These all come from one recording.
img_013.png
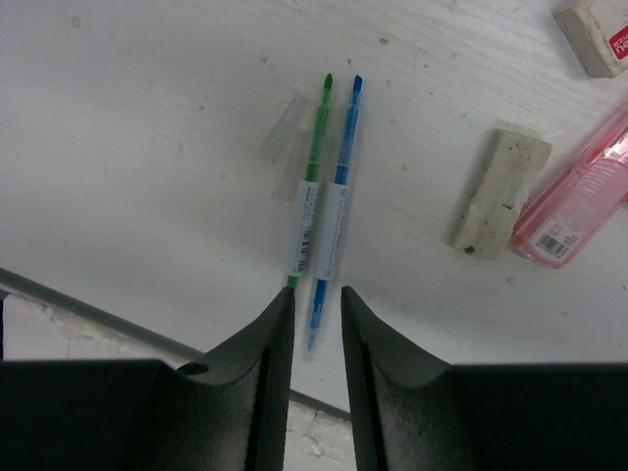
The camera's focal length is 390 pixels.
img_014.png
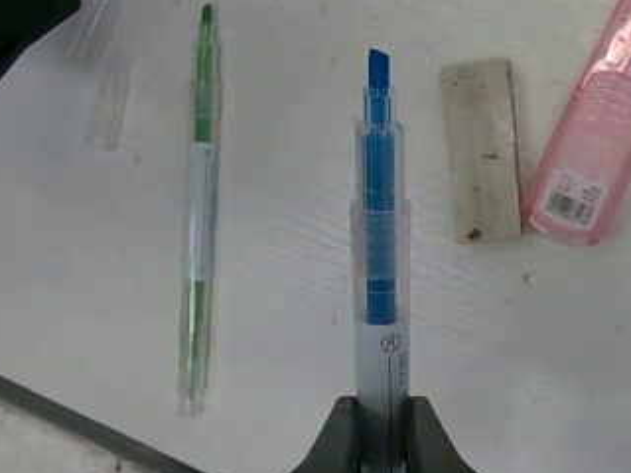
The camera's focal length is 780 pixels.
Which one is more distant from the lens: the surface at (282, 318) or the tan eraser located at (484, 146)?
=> The surface at (282, 318)
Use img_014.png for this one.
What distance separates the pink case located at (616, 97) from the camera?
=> 21.2 centimeters
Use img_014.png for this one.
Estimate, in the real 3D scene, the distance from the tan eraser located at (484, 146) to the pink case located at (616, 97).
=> 4.0 centimeters
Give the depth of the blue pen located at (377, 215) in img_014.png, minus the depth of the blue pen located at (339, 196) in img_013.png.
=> -5.2 centimeters
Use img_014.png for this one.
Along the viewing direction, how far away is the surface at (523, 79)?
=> 23.4 centimeters
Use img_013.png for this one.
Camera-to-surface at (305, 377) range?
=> 22.1 centimeters
